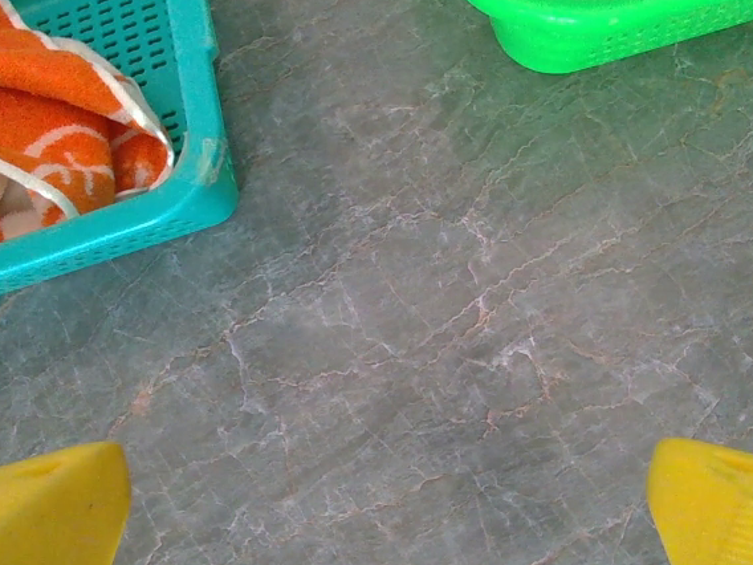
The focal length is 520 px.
Q1. Before grasping, in my camera's picture, do I need to go up or down to point straight at the teal basket at pixel (137,8)? Reply in plain English.
A1. As shown by the wrist cam, the gripper reaches the teal basket at pixel (137,8) in aim by moving up.

Q2. How much do the fingers need to go left or right to get in line with the green basket at pixel (590,12)? Reply in plain English.
A2. The side offset from the fingertips to the green basket at pixel (590,12) works out to 73 millimeters to the right.

Q3. What distance lies between the towel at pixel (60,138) and the tips of the gripper? Reply in plain English.
A3. Straight-line range from the fingertips to the towel: 272 millimeters.

